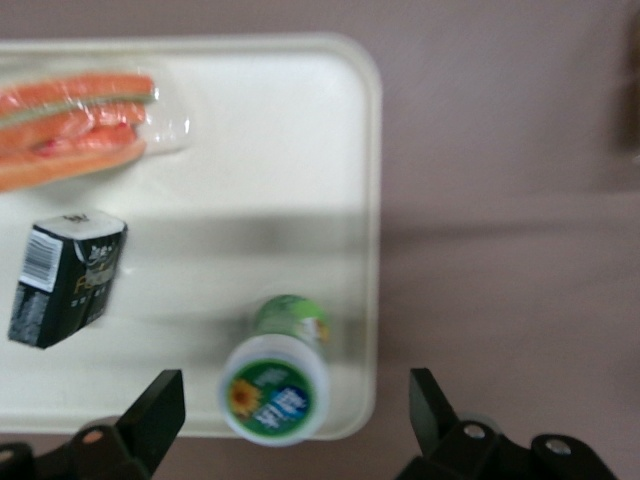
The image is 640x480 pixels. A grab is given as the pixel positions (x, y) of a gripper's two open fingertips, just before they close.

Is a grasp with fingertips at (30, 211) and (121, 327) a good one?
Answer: Yes

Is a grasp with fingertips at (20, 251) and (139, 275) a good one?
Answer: Yes

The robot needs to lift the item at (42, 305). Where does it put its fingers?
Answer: [[22, 252], [130, 297]]

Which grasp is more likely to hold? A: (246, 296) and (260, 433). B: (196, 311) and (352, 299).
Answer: A

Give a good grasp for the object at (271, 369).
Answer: [[212, 350], [346, 384]]

